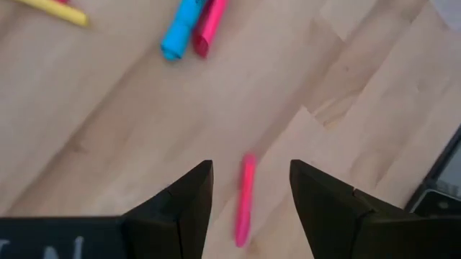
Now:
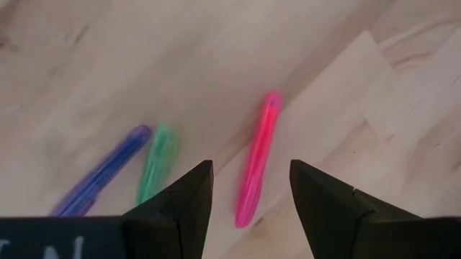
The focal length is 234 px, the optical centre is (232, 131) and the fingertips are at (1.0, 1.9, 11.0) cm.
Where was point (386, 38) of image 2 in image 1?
[316, 108]
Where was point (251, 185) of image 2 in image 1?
[243, 216]
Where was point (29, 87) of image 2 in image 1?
[93, 175]
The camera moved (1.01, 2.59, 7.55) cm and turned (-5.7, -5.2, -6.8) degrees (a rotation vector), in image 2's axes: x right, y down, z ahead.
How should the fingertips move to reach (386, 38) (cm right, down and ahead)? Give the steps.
In image 1: (316, 108)
Lens distortion: small
With the camera's turn undone = (316, 108) rotated by (5.7, 5.2, 6.8) degrees = (346, 95)
Parallax in y = 95 - 38 = 57 px
Pixels from centre = 95 - 131 = -36 px
Depth = (focal length * move down - pixels from centre * move ahead) / parallax = (234 * 2.59 - (-36) * 7.55) / 57 = (606.06 - (-271.8)) / 57 = 877.86 / 57 = 15.4 cm
Right of the camera ≈ 10.3 cm
Down from the camera ≈ -6.2 cm
Offset = (right, down, depth) - fingertips = (10.3, -6.2, 15.4) - (1.0, 1.9, 11.0) = (9.3, -8.1, 4.4) cm
Would the fingertips close on that exact spot? no
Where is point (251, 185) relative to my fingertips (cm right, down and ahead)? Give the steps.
In image 1: (243, 216)
Lens distortion: small
With the camera's turn undone = (243, 216) rotated by (5.7, 5.2, 6.8) degrees = (255, 193)
Parallax in y = 193 - 185 = 8 px, too small to triangulate
Estimated depth ≈ 14.6 cm
Right of the camera = (x - centre x) * depth / focal length = (251 - 232) * 14.6 / 234 = 1.2 cm
Down from the camera = (y - centre y) * depth / focal length = (185 - 131) * 14.6 / 234 = 3.4 cm
Offset = (right, down, depth) - fingertips = (1.2, 3.4, 14.6) - (1.0, 1.9, 11.0) = (0.2, 1.5, 3.6) cm
Would the fingertips close on that exact spot? no
